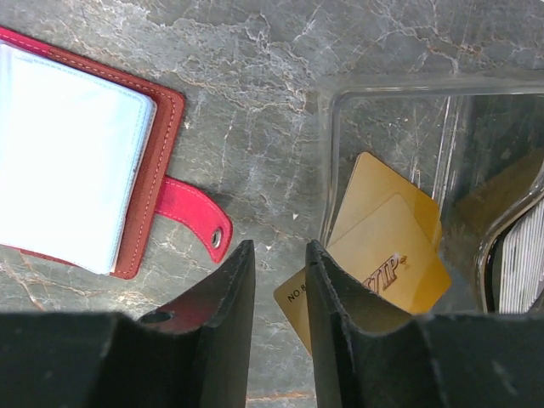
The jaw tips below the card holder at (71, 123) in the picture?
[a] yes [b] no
a

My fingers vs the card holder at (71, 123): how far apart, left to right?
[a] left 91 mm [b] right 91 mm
a

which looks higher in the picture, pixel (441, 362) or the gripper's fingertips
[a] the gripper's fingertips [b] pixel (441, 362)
a

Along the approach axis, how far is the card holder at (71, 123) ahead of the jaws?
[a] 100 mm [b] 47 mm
b

